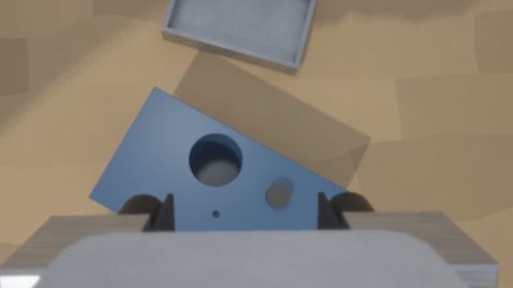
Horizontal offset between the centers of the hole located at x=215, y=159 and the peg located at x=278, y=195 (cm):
4 centimeters
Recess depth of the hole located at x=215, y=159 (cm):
6 centimeters
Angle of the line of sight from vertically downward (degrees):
10°
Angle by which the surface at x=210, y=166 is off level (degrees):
0°
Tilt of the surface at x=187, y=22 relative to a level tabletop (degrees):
0°
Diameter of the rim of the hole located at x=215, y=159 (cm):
3 centimeters
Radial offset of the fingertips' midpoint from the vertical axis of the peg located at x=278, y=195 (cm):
3 centimeters
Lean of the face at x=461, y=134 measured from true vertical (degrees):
90°
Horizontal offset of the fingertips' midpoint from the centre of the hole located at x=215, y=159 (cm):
4 centimeters
